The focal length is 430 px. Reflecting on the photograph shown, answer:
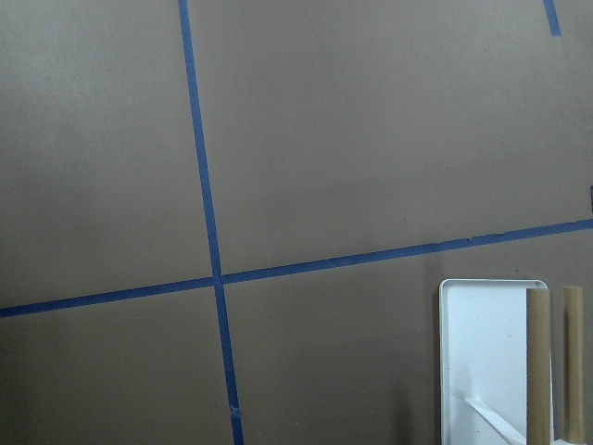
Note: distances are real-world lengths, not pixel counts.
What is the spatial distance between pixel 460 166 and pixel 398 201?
2.98 inches

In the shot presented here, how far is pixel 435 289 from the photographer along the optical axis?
1.460ft

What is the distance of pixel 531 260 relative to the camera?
44.3 cm

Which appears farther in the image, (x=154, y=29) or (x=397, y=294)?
(x=154, y=29)

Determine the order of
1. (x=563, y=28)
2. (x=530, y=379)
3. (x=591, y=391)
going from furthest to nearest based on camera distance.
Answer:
(x=563, y=28)
(x=591, y=391)
(x=530, y=379)

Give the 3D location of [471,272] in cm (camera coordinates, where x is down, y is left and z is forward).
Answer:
(4.9, -18.0, 44.5)

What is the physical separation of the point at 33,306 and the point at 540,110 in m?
0.582

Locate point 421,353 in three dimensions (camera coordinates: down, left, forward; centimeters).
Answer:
(13.1, -12.6, 43.9)

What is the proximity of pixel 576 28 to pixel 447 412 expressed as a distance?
1.413ft

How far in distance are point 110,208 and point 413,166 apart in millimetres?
330

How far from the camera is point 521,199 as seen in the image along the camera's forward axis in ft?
1.476

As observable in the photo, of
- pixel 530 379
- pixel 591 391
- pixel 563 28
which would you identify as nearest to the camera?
pixel 530 379

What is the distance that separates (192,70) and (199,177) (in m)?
0.121

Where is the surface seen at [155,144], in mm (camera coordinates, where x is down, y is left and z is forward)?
(-89, 156, 474)

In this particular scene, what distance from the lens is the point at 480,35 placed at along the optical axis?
1.541ft

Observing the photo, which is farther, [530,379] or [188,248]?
[188,248]

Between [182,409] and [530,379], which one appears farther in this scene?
[182,409]

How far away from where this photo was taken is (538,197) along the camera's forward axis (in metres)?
0.449

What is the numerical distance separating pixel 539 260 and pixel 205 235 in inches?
13.75

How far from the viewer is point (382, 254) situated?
0.451 meters

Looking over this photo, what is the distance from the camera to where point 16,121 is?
0.485 meters

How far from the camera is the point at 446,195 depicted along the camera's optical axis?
1.491 ft

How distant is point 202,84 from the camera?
47.9 cm
